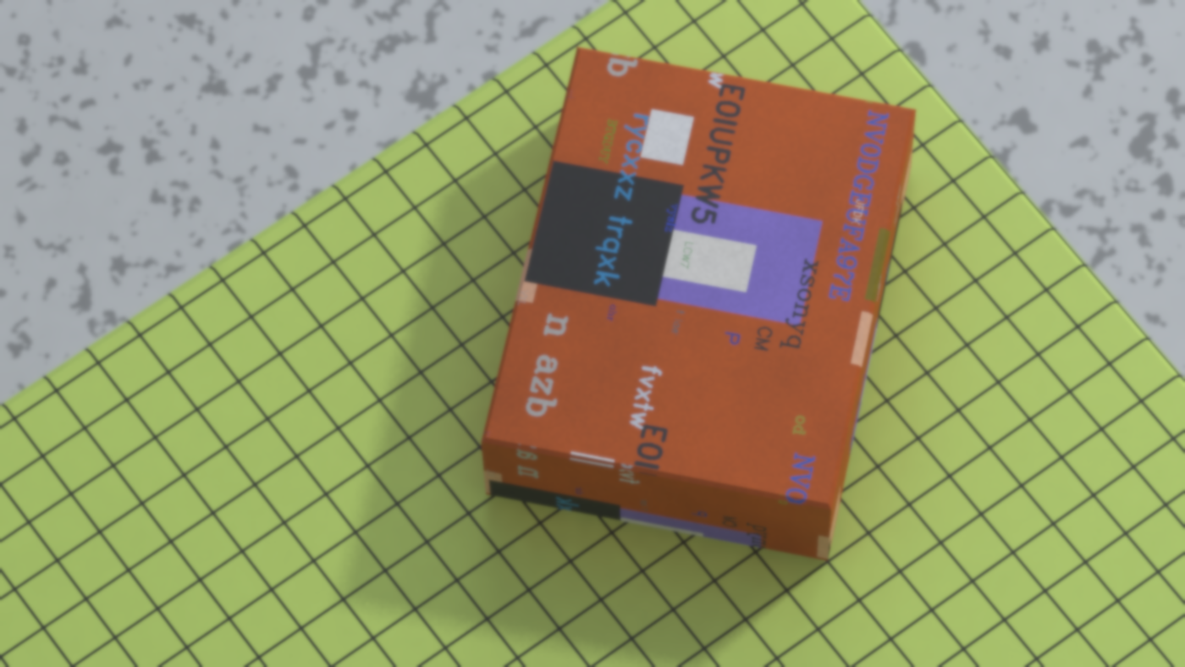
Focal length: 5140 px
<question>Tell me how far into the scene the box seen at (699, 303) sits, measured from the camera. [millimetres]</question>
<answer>967 millimeters</answer>
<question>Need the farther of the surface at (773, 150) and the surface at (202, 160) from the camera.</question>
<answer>the surface at (202, 160)</answer>
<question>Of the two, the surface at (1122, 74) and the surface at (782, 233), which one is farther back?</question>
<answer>the surface at (1122, 74)</answer>
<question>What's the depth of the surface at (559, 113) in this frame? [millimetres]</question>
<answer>1014 millimeters</answer>
